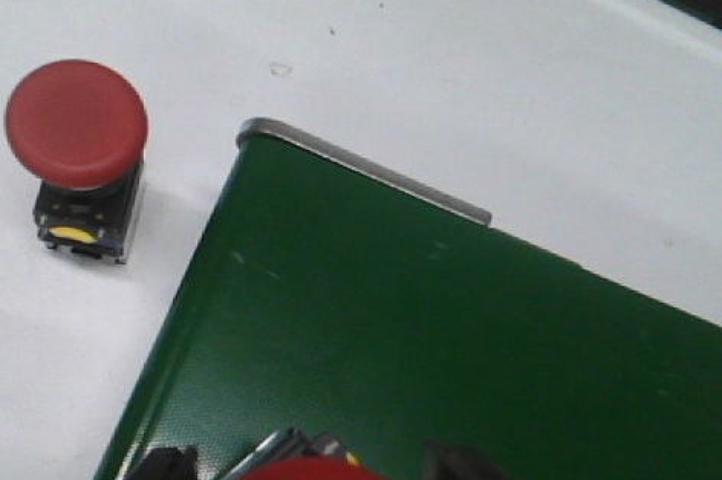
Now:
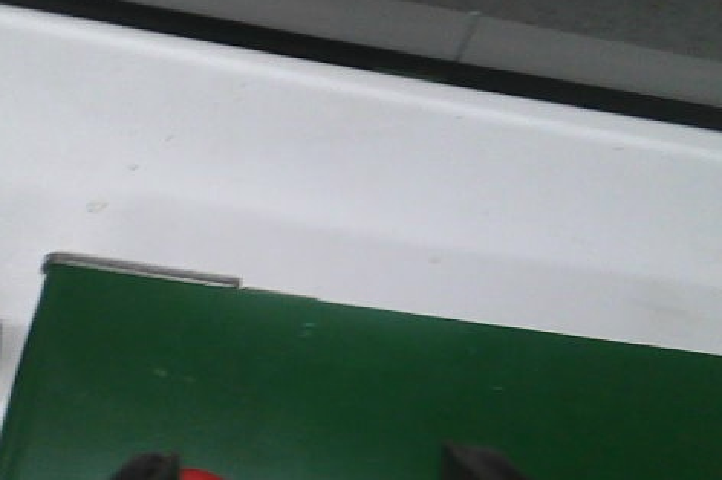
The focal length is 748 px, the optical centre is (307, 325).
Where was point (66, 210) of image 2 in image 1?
[244, 64]
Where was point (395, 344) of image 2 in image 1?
[662, 347]
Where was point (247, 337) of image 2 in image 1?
[483, 290]
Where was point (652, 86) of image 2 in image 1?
out of view
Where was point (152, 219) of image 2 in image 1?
[344, 102]
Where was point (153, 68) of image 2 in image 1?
out of view
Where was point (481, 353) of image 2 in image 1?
out of view
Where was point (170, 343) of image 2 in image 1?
[389, 274]
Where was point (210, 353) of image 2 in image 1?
[435, 300]
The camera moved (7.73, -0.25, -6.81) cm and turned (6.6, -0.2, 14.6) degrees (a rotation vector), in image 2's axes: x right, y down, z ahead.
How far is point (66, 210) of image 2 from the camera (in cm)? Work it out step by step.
Match in image 1: (244, 64)
Lens distortion: small
Corrected for the turn = (244, 64) rotated by (-6.6, 0.2, -14.6) degrees = (197, 179)
Shift in x = 197 - 66 = 131 px
Pixels from centre = 197 - 307 = -110 px
Depth = (focal length · move right - pixels from centre · move ahead) / shift = (748 · 7.73 - (-110) · (-6.81)) / 131 = (5782.04 - 749.1) / 131 = 5032.94 / 131 = 38.4 cm
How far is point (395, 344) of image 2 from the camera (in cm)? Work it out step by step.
Match in image 1: (662, 347)
Lens distortion: small
Corrected for the turn = (662, 347) rotated by (-6.6, 0.2, -14.6) degrees = (671, 342)
Shift in x = 671 - 395 = 276 px
Pixels from centre = 671 - 307 = 364 px
Depth = (focal length · move right - pixels from centre · move ahead) / shift = (748 · 7.73 - 364 · (-6.81)) / 276 = (5782.04 - (-2478.84)) / 276 = 8260.88 / 276 = 29.9 cm
